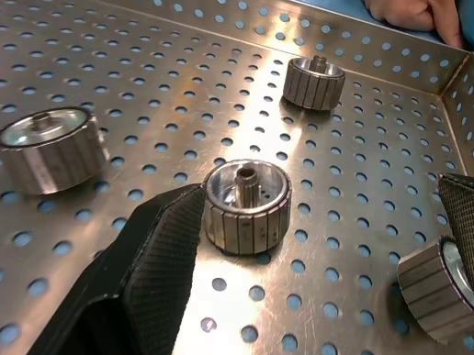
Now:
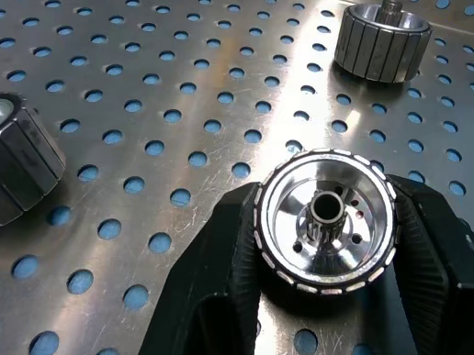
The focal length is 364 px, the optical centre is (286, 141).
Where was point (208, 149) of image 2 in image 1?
[198, 149]
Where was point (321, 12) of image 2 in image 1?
[274, 61]
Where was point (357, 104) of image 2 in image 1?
[298, 123]
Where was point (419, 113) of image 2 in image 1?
[339, 130]
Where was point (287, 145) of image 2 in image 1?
[250, 148]
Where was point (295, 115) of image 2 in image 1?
[255, 129]
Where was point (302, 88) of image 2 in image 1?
[260, 112]
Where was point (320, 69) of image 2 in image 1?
[272, 100]
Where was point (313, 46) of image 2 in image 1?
[268, 84]
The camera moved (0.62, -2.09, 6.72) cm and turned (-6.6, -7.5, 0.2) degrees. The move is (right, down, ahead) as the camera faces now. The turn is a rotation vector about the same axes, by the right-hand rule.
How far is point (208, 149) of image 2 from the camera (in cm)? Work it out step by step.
Same point in image 1: (198, 149)
Lens distortion: small
Without the rotation = (198, 149) rotated by (6.6, 7.5, -0.2) degrees = (247, 107)
Parallax in y = 107 − 149 = -42 px
Pixels from centre = 107 − 141 = -34 px
Depth = (focal length × move down − pixels from centre × move ahead) ÷ parallax = (364 × (-2.09) − (-34) × 6.72) ÷ (-42) = (-760.76 − (-228.48)) ÷ (-42) = -532.28 ÷ (-42) = 12.7 cm
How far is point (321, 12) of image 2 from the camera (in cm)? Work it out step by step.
Same point in image 1: (274, 61)
Lens distortion: small
Without the rotation = (274, 61) rotated by (6.6, 7.5, -0.2) degrees = (322, 15)
Parallax in y = 15 − 12 = 3 px, too small to triangulate
Depth ≈ 20.3 cm
